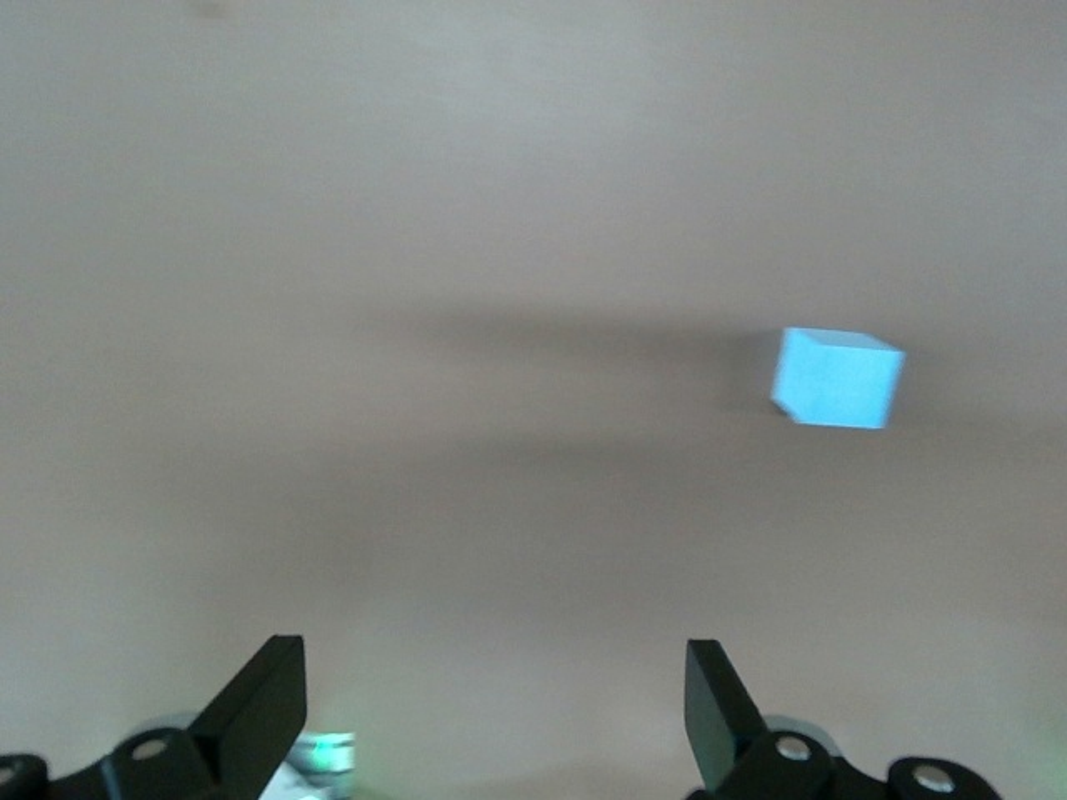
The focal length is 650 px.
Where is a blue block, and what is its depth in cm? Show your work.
Position in the image: (836, 379)
Opposite edges: (778, 369), (893, 388)
Apparent size = √((893 − 778)² + (388 − 369)²) = 117 px
True size ≈ 8.7 cm
Distance from the camera = focal length × true size / apparent size = 650 × 8.7 / 117 = 48.3 cm
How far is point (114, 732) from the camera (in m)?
0.67
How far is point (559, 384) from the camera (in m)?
0.53
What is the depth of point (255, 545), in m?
0.58
